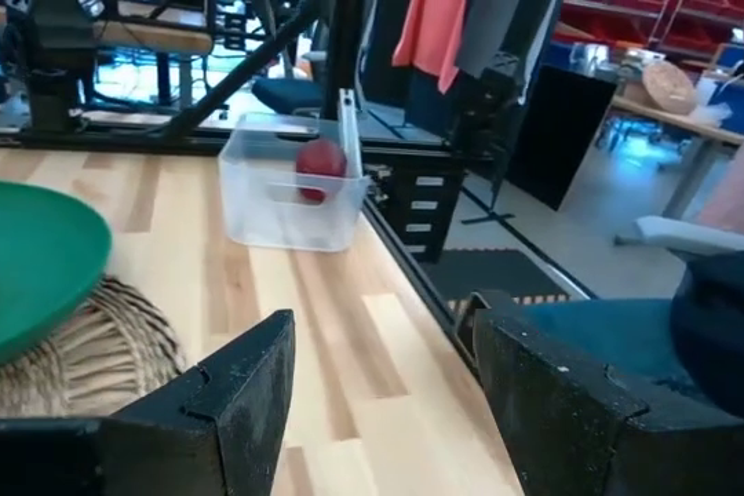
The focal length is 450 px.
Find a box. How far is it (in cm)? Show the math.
Pixel: (274, 218)
Edges: (220, 176), (367, 189)
Size in the image = √((367 - 220)² + (189 - 176)²) = 148 px
Physical size ≈ 13.4 cm
Depth = focal length · physical size / size in the image = 450 · 13.4 / 148 = 40.7 cm
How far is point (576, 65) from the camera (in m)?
3.032
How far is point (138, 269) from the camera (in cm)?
37.4
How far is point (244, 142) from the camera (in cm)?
55.5
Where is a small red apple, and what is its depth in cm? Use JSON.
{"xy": [320, 160], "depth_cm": 51.3}
